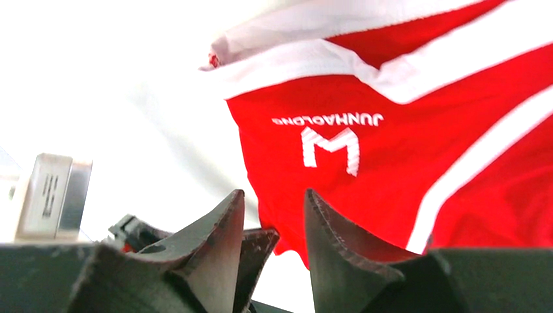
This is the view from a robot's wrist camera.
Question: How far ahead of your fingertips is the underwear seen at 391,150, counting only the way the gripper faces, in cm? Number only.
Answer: 1.9

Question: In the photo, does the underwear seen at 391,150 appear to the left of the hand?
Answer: no

